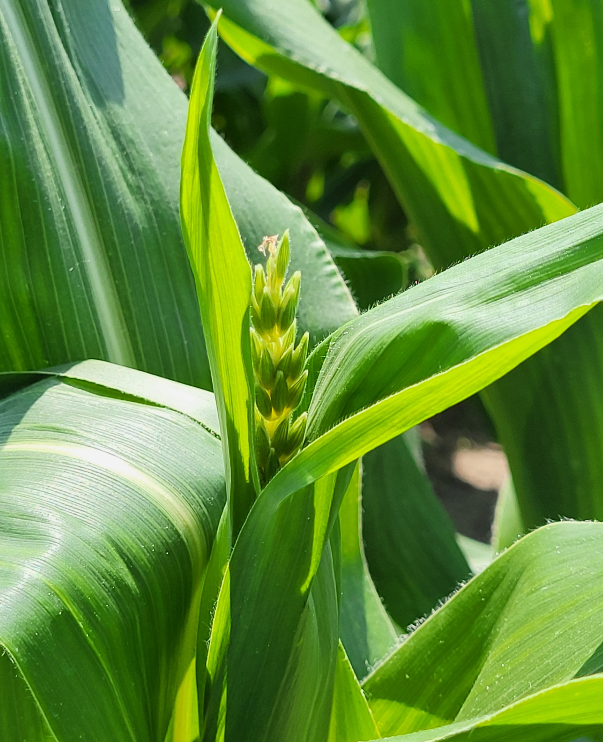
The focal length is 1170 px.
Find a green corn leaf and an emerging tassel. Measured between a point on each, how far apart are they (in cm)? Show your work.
Green corn leaf: at (221, 290), depth ≈ 55.1 cm
Emerging tassel: at (277, 358), depth ≈ 53.6 cm
Gap in the image plane ≈ 4.2 cm
Depth gap = 55.1 - 53.6 = 1.5 cm
Distance = sqrt(gap in the image plane^2 + depth gap^2) = sqrt(4.2^2 + 1.5^2) = 4.5 cm
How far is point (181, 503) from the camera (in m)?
0.616
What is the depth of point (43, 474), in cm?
59.7
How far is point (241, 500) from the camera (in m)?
0.584
